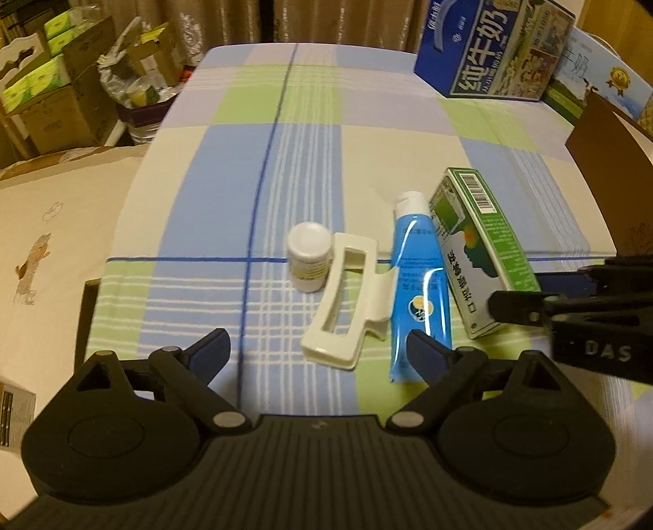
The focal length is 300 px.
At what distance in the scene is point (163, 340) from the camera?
18.4cm

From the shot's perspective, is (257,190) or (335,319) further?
(257,190)

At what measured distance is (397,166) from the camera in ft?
0.931

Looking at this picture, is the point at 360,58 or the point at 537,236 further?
the point at 360,58

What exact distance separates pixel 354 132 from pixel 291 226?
14.3cm

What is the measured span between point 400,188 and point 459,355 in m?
0.199

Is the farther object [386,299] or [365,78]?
[365,78]

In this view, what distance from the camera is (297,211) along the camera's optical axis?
24.6 cm

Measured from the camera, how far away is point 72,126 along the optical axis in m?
0.651

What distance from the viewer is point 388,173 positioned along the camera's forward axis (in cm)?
27.7

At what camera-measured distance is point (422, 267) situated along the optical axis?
0.678 ft

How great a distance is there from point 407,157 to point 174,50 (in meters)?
0.887

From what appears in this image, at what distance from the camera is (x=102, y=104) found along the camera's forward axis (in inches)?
28.76

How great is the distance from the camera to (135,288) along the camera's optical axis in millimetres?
201

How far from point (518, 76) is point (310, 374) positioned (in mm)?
547

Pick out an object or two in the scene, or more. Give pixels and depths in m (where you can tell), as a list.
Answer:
- white bottle (308,256): 0.176 m
- plaid cloth (285,171): 0.269 m
- green box (482,248): 0.175 m
- cream hair clip (347,299)
- blue tube (418,285): 0.204 m

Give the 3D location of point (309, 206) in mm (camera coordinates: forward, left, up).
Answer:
(249, 8, 43)

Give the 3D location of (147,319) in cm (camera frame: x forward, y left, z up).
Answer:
(19.0, 12.2, -4.3)
